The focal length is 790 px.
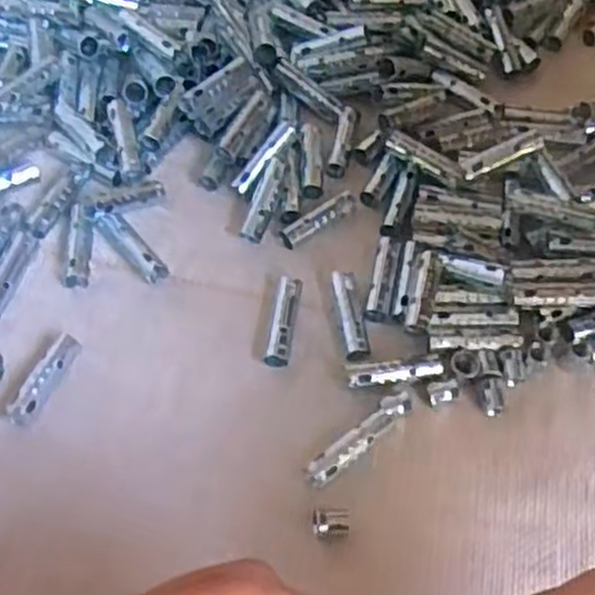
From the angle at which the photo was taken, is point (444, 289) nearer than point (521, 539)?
No

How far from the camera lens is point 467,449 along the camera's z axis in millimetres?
303

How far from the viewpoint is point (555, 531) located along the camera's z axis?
28.7 cm

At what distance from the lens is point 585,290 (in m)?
0.32

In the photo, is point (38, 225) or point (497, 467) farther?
point (38, 225)

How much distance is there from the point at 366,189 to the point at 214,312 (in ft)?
0.30

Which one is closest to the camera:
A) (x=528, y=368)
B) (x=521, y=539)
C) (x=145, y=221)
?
(x=521, y=539)

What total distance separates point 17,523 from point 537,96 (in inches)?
12.33

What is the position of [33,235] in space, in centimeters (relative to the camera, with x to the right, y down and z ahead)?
(-11.3, -2.7, 34.5)

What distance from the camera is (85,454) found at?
0.988ft

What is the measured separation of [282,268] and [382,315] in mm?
50

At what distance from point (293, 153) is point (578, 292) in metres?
0.14

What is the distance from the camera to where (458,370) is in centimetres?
31.3

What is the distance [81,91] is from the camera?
392 millimetres

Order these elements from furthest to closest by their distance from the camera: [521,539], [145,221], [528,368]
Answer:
[145,221], [528,368], [521,539]

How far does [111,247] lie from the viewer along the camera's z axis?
1.134ft

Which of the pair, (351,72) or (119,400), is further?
(351,72)

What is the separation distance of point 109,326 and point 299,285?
0.263 ft

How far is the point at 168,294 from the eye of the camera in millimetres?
340

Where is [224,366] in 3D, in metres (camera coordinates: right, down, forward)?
(-0.029, 0.028, 0.321)

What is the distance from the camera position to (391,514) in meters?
0.29

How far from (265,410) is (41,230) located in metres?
0.13

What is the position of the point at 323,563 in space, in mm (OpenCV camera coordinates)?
(9, 92, 275)
